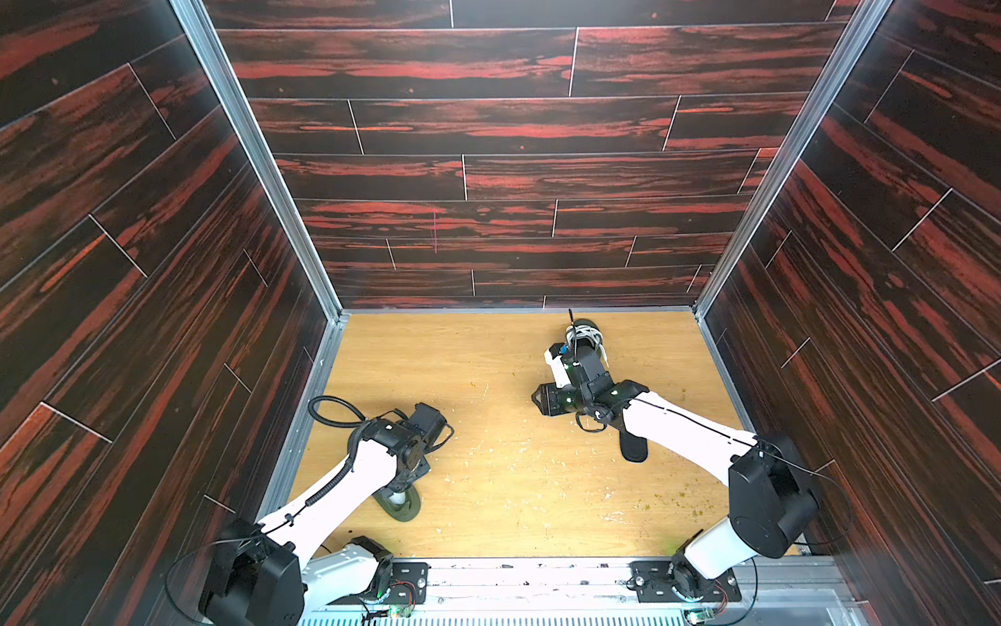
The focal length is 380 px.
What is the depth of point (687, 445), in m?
0.525
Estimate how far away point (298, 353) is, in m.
1.065
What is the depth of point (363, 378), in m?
1.053
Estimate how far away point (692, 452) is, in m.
0.523
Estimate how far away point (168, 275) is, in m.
0.639
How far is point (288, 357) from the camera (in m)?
1.005
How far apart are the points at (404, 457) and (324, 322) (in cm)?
82.0
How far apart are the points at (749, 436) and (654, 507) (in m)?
0.439
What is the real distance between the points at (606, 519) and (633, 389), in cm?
36.5
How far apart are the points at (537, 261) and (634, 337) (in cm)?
37.3
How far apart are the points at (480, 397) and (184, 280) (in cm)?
66.4
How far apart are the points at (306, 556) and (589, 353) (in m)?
0.502
